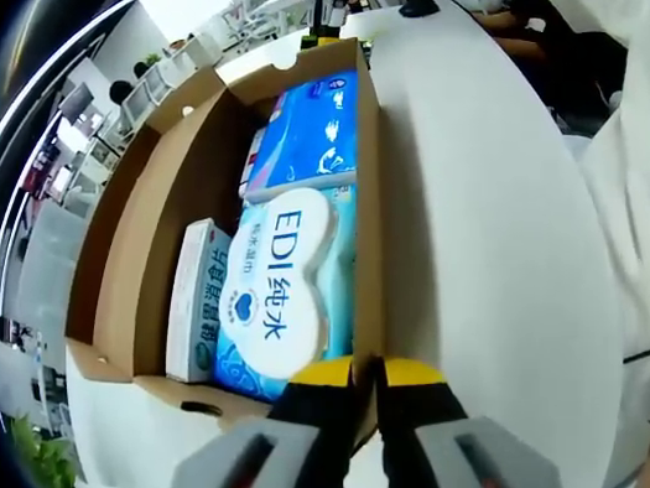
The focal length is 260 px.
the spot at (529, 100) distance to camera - 7.4 inches
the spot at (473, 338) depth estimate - 5.5 inches
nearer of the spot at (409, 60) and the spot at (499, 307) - the spot at (499, 307)
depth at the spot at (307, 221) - 5.8 inches
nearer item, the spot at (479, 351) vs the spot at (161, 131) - the spot at (479, 351)
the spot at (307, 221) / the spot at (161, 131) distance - 12.2 inches
